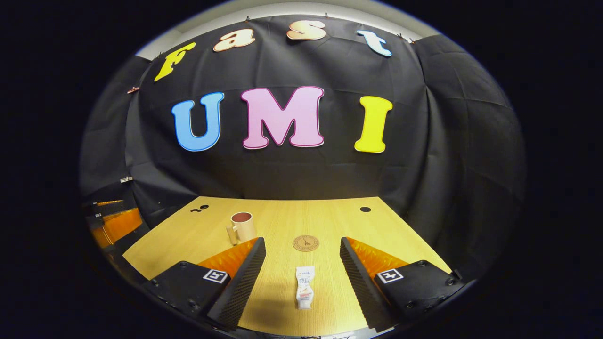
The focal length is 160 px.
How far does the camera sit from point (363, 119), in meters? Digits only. 0.621
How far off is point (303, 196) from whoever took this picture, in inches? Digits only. 31.0
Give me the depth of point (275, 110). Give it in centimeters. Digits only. 59.5
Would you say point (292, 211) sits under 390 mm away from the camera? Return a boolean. false
